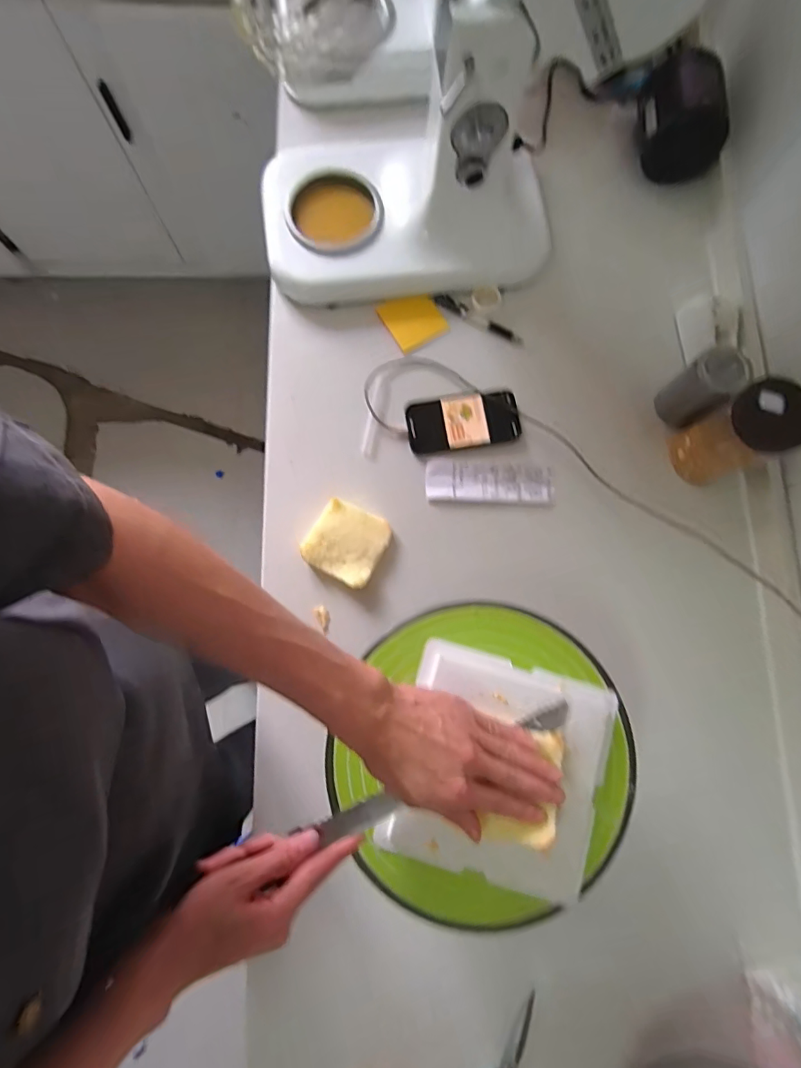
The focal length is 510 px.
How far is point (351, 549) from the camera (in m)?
0.63
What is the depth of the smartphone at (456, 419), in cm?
67.3
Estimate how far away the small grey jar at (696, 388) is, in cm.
63.9
